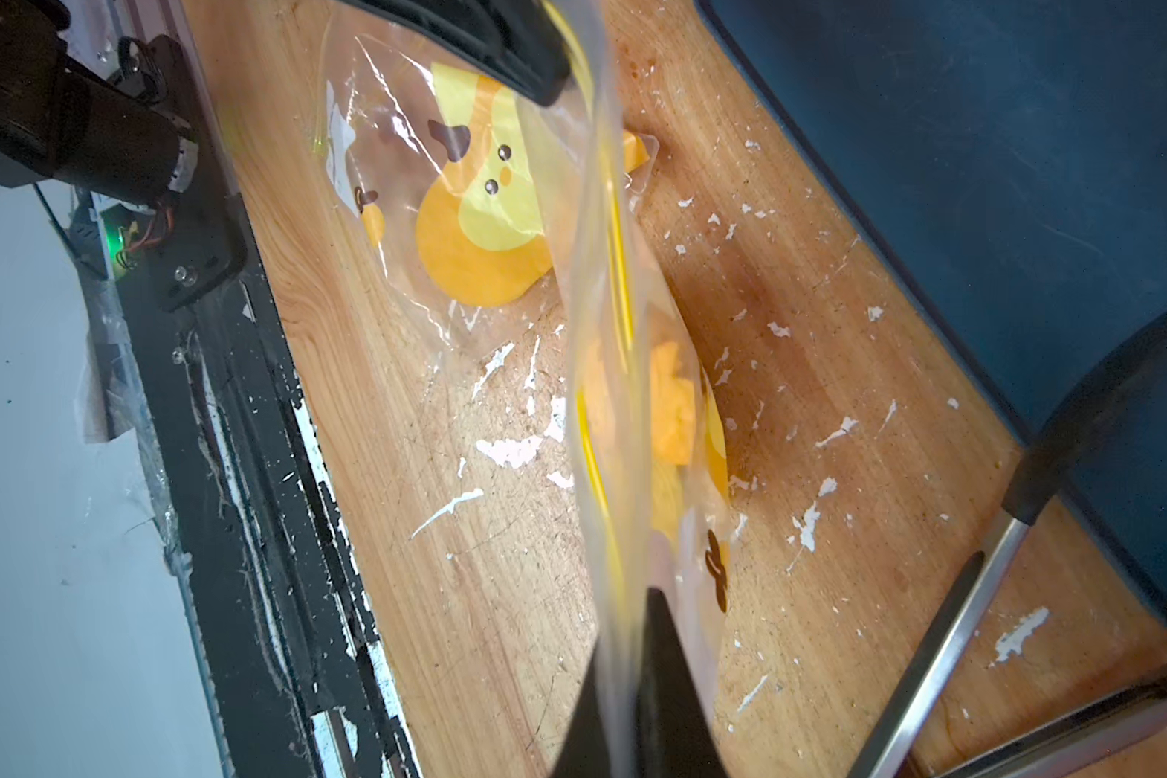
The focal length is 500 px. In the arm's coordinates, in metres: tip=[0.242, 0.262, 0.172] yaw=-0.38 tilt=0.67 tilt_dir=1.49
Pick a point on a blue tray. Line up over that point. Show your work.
Blue tray: pixel (1081, 153)
Going straight down, the gripper lands at: (712, 501)
Error right in the picture ≈ 0.169 m
Error up in the picture ≈ 0.147 m
Picture right, in the arm's axes = (cos(yaw), sin(yaw)) = (cos(-0.38), sin(-0.38)) = (0.929, -0.371)
Picture up, in the arm's axes = (-sin(yaw), cos(yaw)) = (0.371, 0.929)
Move = error right · picture right + error up · picture up = 0.169 · (0.929, -0.371) + 0.147 · (0.371, 0.929) = (0.212, 0.074) m
Target = tip + move = (0.242, 0.262) + (0.212, 0.074) = (0.454, 0.336) m
Length of the move = √(0.212² + 0.074²) = 0.225 m
Already lined up (within 0.02 m)? 0.225 ≥ 0.02, so no
